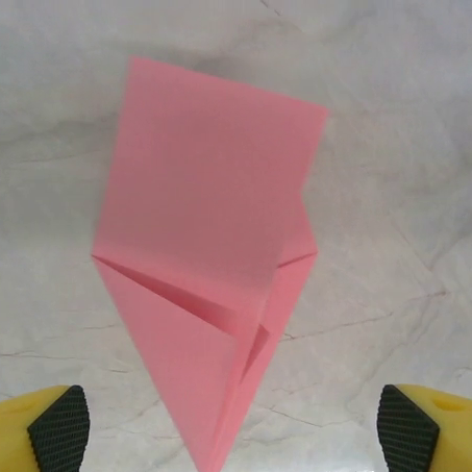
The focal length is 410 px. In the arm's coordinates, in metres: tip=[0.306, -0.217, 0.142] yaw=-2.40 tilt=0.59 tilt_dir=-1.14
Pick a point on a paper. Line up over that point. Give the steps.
Paper: pixel (205, 249)
Spot straight below the gripper: (184, 345)
Gap right in the picture ≈ 0.011 m
Gap up in the picture ≈ 0.049 m
Picture right, in the arm's axes = (cos(yaw), sin(yaw)) = (cos(-2.40), sin(-2.40)) = (-0.737, -0.675)
Picture up, in the arm's axes = (-sin(yaw), cos(yaw)) = (0.675, -0.737)
Move = gap right × picture right + gap up × picture up = 0.011 × (-0.737, -0.675) + 0.049 × (0.675, -0.737) = (0.025, -0.044) m
New position = tip + move = (0.306, -0.217) + (0.025, -0.044) = (0.331, -0.261) m
Distance to move = √(0.025² + (-0.044)²) = 0.051 m
Lined up to begin with (within 0.02 m)? 0.051 ≥ 0.02, so no
